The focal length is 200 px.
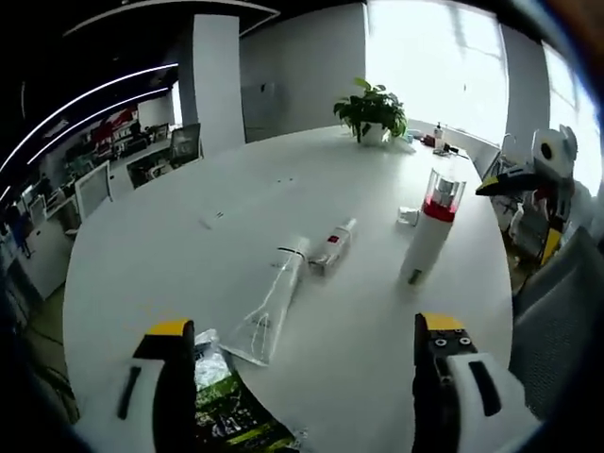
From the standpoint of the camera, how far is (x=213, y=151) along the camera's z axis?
254.4 centimetres

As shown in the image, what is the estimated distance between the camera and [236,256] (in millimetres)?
305

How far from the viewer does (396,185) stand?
0.518 meters

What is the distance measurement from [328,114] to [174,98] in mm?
4249

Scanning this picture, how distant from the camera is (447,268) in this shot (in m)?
0.262

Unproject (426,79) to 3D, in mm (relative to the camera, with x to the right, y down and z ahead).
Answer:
(1396, -1706, 1510)

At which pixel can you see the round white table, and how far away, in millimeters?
(189, 284), 254 millimeters

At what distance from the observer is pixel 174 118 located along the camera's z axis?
3801mm

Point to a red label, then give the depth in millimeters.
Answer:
(333, 238), 294 millimeters

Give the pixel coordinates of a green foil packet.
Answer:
(231, 415)

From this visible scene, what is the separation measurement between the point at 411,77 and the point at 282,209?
2471 mm

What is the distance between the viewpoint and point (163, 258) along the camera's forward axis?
298mm

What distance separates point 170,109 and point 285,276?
18.849ft

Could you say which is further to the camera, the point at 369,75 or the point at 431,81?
the point at 369,75

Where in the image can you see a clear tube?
(271, 301)

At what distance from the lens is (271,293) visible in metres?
0.245

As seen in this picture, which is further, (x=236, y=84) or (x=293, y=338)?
(x=236, y=84)

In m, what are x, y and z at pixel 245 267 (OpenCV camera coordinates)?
(-0.090, 0.061, 0.285)

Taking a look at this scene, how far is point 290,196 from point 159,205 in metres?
0.397

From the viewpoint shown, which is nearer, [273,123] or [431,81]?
[431,81]

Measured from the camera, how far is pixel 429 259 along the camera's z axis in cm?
20.0

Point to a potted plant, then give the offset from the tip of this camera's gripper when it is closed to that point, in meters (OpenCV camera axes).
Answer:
(368, 108), offset (0.302, -0.616, 0.670)
